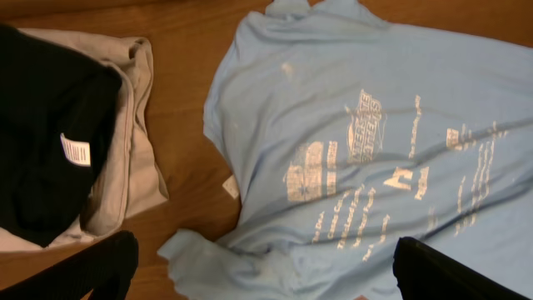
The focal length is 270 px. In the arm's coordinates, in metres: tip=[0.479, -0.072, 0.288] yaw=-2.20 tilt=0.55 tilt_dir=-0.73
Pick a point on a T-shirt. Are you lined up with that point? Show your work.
T-shirt: at (369, 115)
Going straight down, the gripper lands at: (254, 193)
Gap right in the image ≈ 0.170 m
Gap up in the image ≈ 0.116 m
Image right, in the arm's axes = (cos(yaw), sin(yaw)) = (cos(-2.20), sin(-2.20)) = (-0.589, -0.808)
Image up, in the arm's axes = (-sin(yaw), cos(yaw)) = (0.808, -0.589)
Move = gap right × image right + gap up × image up = 0.170 × (-0.589, -0.808) + 0.116 × (0.808, -0.589) = (-0.006, -0.206) m
New position = tip + move = (0.479, -0.072) + (-0.006, -0.206) = (0.473, -0.278) m
Distance to move = √((-0.006)² + (-0.206)²) = 0.206 m
Lined up (within 0.02 m)? 0.206 ≥ 0.02, so no
